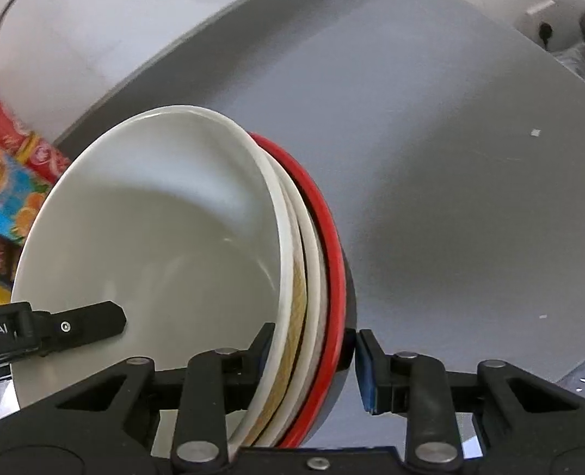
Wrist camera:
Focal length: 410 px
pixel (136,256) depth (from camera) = 194 mm
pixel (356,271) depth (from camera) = 291 mm
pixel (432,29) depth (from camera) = 371 mm
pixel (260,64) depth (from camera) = 458 mm
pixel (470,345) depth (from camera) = 234 mm
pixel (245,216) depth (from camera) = 178 mm
